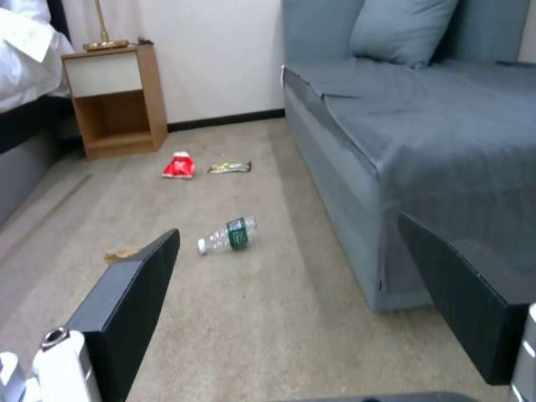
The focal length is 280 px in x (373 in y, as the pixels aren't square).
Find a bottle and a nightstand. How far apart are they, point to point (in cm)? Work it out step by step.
Bottle: at (239, 232), depth ≈ 80.7 cm
Nightstand: at (114, 84), depth ≈ 147.3 cm
Gap across the image ≈ 91.2 cm
Depth gap = 147.3 - 80.7 = 66.6 cm
Distance = √(gap across the image² + depth gap²) = √(91.2² + 66.6²) = 112.9 cm
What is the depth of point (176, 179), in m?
1.29
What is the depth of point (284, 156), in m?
1.38
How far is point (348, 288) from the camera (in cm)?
67.8
